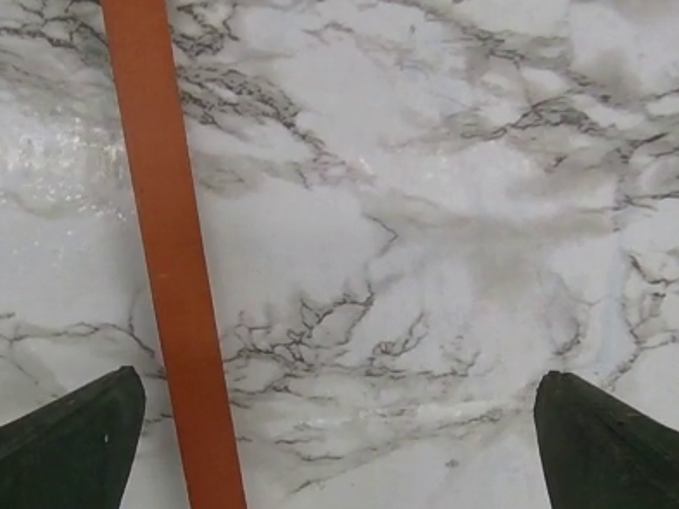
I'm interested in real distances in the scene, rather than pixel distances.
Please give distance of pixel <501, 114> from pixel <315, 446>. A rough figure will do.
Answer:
16 cm.
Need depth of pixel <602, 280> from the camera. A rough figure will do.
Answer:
31 cm.
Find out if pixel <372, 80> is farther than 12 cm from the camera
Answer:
Yes.
